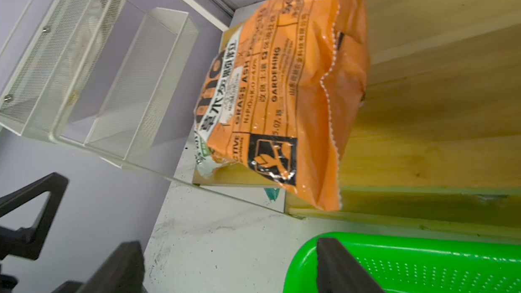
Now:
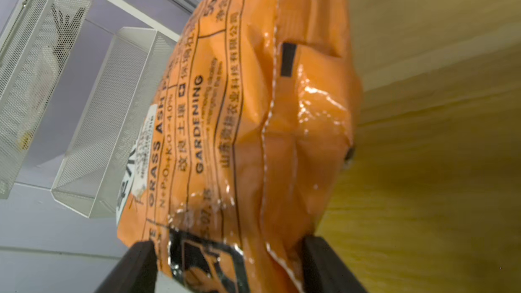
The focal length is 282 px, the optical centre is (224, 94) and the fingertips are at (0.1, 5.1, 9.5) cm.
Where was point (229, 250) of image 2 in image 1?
[290, 141]
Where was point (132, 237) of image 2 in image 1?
[220, 144]
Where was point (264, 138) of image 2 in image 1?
[321, 81]
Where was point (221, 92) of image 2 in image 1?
[291, 57]
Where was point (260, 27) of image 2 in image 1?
[319, 23]
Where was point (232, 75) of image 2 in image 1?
[299, 48]
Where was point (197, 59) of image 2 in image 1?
[276, 38]
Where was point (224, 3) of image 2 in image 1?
[298, 8]
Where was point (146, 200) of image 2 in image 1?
[233, 121]
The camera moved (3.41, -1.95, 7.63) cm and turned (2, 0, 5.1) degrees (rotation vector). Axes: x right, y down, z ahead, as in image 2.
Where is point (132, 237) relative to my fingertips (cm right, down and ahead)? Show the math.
Same point in image 1: (220, 144)
Lens distortion: small
Corrected for the turn = (220, 144) rotated by (-2, 0, -5.1) degrees = (225, 154)
Disparity in x = 225 − 132 = 93 px
Pixels from centre = 225 − 224 = 1 px
Depth = (focal length × move right − pixels from centre × move ahead) / disparity = (282 × 3.41 − 1 × 7.63) / 93 = (961.62 − 7.63) / 93 = 953.99 / 93 = 10.3 cm
Right of the camera ≈ -3.4 cm
Down from the camera ≈ 4.9 cm
Offset = (right, down, depth) − fingertips = (-3.4, 4.9, 10.3) − (0.1, 5.1, 9.5) = (-3.5, -0.2, 0.8) cm
Would the fingertips close on that exact spot? maybe
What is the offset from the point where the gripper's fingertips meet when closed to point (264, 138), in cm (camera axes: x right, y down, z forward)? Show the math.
Same point in image 1: (321, 81)
Lens distortion: small, but non-square pixels can throw off triangulation
Depth by eye ≈ 7.7 cm
Right of the camera = (x − centre x) × depth / focal length = (264 − 224) × 7.7 / 282 = 1.1 cm
Down from the camera = (y − centre y) × depth / focal length = (138 − 94) × 7.7 / 282 = 1.2 cm
Offset = (right, down, depth) − fingertips = (1.1, 1.2, 7.7) − (0.1, 5.1, 9.5) = (1.0, -3.9, -1.8) cm
Would the fingertips close on that exact spot? no
